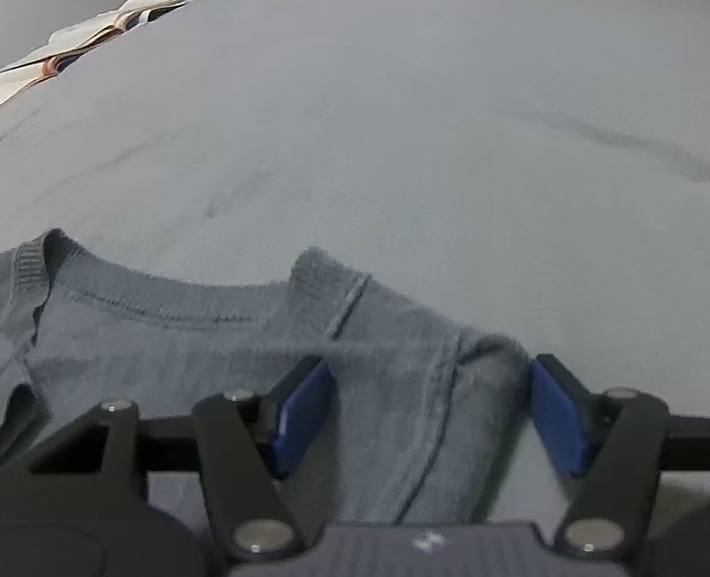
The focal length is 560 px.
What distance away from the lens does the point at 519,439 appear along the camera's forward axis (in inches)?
5.13

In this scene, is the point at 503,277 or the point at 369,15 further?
the point at 369,15

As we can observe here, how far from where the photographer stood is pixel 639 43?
35.2cm

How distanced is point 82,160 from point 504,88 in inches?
12.70

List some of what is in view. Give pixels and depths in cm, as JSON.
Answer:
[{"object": "grey bed", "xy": [491, 82], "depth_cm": 33.5}, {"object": "open book", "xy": [56, 52], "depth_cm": 90.7}, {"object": "grey-blue knitted sweater", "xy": [169, 345], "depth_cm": 18.6}]

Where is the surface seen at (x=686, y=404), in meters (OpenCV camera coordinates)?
(0.090, 0.034, 0.133)

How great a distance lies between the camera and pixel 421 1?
1.856 ft

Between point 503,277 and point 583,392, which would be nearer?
point 583,392

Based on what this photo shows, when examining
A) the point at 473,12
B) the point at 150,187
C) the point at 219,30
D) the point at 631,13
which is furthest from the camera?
the point at 219,30

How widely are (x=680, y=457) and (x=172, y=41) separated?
80.4cm

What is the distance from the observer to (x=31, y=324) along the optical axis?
21.2 cm

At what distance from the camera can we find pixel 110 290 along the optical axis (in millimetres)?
220

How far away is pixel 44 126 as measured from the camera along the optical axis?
54.1 cm

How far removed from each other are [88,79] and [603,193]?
27.55 inches

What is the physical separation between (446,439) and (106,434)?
0.08m

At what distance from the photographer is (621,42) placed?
0.36 metres

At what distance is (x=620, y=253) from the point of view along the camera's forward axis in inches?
7.35

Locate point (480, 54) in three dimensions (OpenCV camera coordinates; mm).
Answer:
(91, -174, 383)
